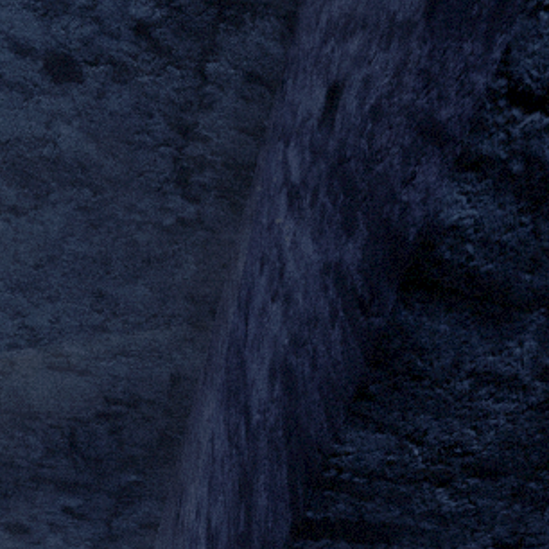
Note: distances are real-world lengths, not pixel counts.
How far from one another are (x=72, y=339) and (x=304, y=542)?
9.44 ft

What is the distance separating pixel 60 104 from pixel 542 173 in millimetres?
2860

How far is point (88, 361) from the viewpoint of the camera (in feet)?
12.4

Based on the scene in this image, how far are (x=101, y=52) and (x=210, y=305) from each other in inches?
59.4

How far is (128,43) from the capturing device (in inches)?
124

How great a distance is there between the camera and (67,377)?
3.82 metres

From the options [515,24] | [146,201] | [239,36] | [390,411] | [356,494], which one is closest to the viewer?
[515,24]

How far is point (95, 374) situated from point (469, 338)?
3247 mm

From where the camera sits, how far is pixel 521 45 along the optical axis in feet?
2.83

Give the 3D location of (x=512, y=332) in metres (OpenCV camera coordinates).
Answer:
(0.43, 0.11, 1.04)

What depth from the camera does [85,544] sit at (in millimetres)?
4394

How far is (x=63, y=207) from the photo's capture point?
3.42 meters

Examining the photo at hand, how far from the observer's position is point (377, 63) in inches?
58.0

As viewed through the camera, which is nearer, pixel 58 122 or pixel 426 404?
pixel 426 404

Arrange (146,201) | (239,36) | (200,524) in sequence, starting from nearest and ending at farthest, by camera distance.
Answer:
1. (200,524)
2. (239,36)
3. (146,201)

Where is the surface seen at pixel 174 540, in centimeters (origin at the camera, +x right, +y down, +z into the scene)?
(-59, 158, 320)

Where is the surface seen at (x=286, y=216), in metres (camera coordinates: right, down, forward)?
(0.04, -0.20, 2.16)

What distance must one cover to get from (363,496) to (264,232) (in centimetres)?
155

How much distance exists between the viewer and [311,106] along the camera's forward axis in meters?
2.18

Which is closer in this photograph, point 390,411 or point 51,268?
point 390,411

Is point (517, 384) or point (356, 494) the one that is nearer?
point (517, 384)

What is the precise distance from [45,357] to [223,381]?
1.61 meters

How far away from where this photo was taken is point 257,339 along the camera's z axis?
7.03 feet
